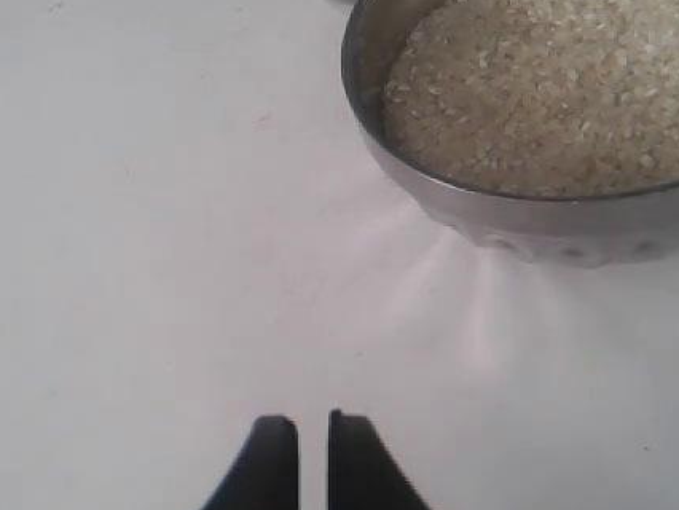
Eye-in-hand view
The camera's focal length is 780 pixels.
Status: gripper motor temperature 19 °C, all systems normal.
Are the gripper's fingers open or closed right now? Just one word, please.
Open
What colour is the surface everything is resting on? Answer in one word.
White
From the camera, how far is the surface at (537,343)?
12.6 in.
Looking at this photo, what's the depth of the steel bowl seen at (560,212)?
10.4 in.
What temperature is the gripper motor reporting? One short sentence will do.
The gripper motor is reporting 19 °C.
Let me know the depth of the surface at (21,445).
13.6 in.
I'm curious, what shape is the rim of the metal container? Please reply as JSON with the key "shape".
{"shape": "round"}
